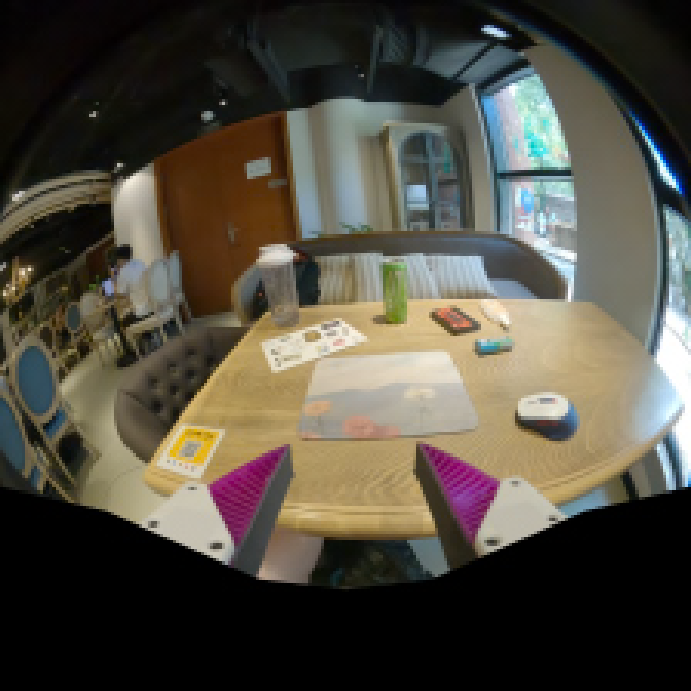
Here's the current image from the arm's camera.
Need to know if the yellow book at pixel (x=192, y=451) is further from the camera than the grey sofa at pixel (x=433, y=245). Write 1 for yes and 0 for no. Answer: 0
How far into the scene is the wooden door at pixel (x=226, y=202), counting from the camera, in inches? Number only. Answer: 108.9
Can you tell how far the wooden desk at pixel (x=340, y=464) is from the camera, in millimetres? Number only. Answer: 313
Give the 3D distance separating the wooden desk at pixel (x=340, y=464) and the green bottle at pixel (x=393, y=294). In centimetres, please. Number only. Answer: 41.4
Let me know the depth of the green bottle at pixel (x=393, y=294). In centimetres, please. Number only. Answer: 61.0
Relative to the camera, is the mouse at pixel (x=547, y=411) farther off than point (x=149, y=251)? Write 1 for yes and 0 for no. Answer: 0
